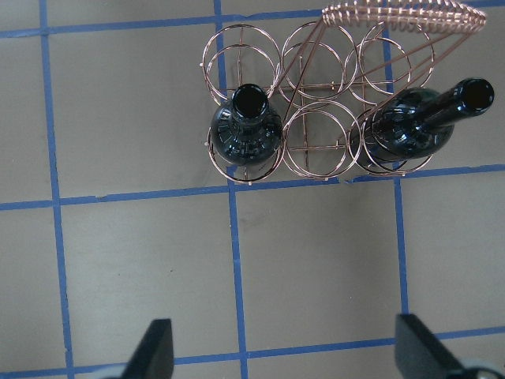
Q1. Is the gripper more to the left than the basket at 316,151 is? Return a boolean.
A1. True

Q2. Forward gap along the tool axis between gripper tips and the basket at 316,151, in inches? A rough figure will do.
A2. Roughly 14 in

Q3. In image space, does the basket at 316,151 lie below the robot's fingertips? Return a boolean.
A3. False

